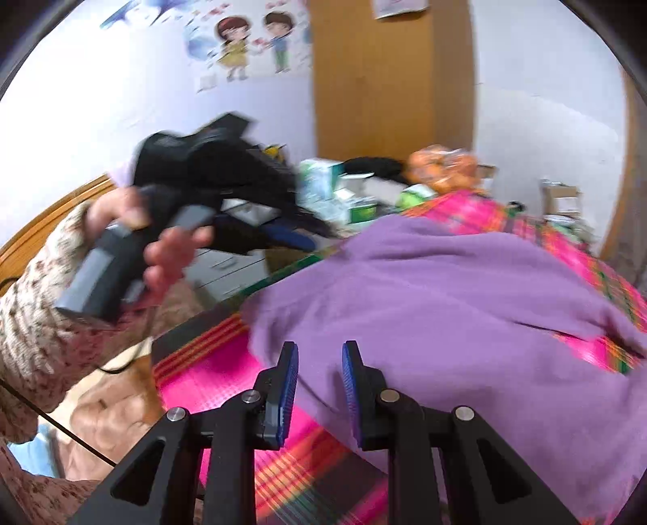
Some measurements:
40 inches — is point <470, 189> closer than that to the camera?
yes
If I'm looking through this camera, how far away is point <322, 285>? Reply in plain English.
Seen from the camera, point <322, 285> lies at a depth of 9.7 inches.
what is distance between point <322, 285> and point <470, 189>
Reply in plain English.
The straight-line distance between point <322, 285> and point <470, 189> is 28.8 inches.
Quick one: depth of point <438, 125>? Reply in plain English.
Point <438, 125> appears at a camera distance of 32.4 inches.
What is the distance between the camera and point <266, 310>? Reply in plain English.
From the viewpoint of this photo, point <266, 310> is 8.7 inches away.
